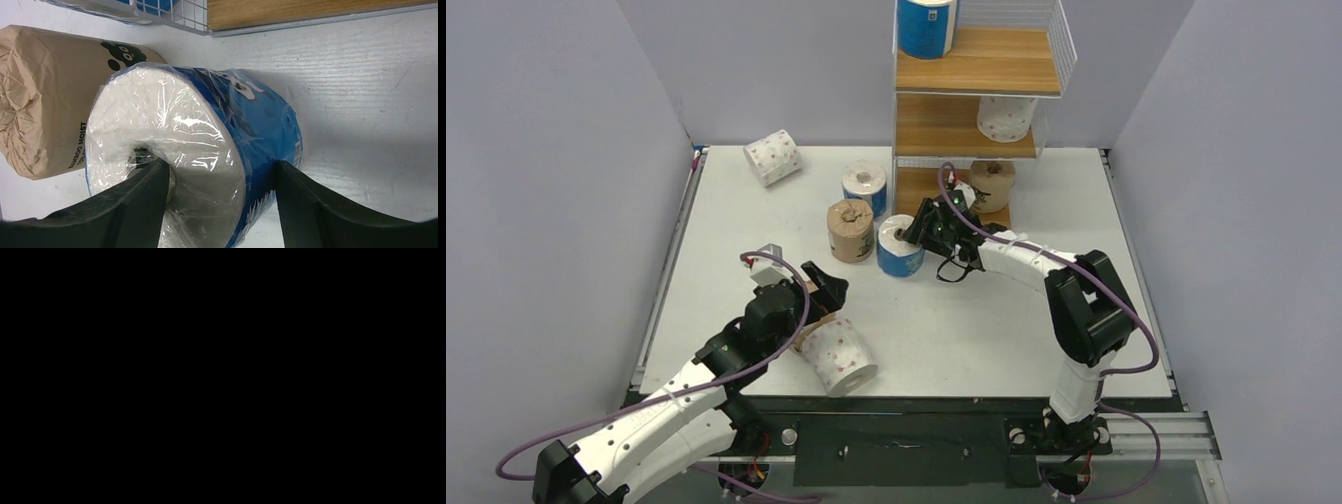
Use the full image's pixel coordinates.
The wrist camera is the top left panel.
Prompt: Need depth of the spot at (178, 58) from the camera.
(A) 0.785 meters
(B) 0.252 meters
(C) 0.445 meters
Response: B

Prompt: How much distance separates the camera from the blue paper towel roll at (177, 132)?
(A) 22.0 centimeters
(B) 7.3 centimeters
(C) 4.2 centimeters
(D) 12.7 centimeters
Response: D

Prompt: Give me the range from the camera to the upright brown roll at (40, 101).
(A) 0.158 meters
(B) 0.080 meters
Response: A

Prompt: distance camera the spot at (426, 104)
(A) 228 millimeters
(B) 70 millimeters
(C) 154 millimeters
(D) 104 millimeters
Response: C

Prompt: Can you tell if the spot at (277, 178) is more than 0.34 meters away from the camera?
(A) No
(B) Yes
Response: A

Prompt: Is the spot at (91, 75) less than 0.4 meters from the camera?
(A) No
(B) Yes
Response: B

